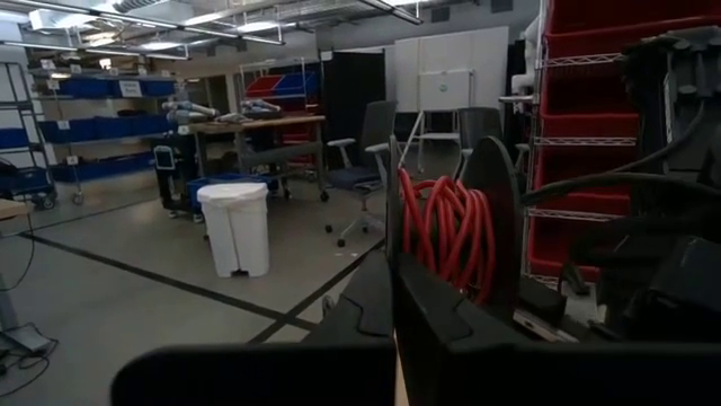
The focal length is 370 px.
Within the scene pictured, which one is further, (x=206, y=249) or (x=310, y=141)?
(x=310, y=141)

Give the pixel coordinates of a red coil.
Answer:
(444, 239)

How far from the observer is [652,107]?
34.0 centimetres

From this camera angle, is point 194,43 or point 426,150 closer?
point 426,150

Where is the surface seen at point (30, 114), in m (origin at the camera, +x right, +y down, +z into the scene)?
(-3.915, -1.080, 4.255)

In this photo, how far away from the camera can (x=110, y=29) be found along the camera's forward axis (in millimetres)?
5298

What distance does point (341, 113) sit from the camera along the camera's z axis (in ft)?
13.295

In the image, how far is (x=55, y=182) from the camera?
4.625 m

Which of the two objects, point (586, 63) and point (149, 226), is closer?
point (586, 63)

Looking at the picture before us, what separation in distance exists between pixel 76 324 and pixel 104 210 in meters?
2.719

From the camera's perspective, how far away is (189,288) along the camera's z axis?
7.828 ft

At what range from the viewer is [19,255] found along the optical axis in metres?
3.051

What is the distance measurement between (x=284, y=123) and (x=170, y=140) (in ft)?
3.661

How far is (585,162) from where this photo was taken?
5.185 feet

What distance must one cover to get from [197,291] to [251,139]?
1.998 m

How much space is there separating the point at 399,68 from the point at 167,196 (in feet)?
10.552

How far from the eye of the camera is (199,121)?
11.535ft

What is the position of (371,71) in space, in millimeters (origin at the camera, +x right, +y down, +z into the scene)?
(98, -1568, 4246)
